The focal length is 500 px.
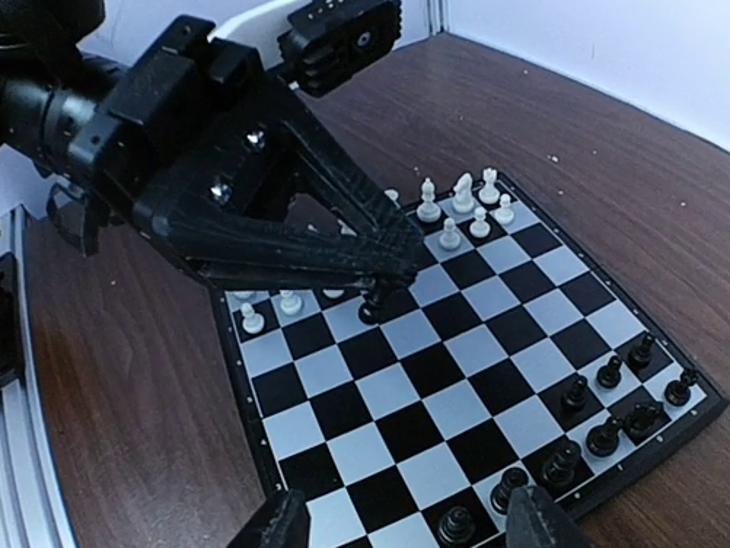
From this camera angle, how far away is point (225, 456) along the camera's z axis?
303mm

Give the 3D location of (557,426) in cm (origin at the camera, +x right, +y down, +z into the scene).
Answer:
(11.1, 9.1, 26.6)

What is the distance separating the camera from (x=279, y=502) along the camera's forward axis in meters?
0.088

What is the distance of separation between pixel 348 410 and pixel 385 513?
2.77 inches

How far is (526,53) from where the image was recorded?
66.7 cm

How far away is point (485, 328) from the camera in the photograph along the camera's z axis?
32.3 cm

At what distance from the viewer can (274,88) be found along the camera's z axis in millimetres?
158

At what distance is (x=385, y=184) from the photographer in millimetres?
473

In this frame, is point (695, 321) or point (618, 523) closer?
point (618, 523)

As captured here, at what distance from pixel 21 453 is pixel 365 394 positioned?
0.934 ft

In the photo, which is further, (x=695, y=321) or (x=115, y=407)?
(x=115, y=407)

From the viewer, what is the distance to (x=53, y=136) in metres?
0.166

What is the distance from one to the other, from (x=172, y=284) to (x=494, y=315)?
276mm

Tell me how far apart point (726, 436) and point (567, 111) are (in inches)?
16.15

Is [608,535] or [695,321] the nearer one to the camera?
[608,535]

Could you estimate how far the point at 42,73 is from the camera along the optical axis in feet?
0.552

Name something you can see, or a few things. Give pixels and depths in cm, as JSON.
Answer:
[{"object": "board", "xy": [423, 385], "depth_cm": 30.1}]

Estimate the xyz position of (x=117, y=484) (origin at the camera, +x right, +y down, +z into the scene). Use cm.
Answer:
(-17.3, 14.6, 29.5)
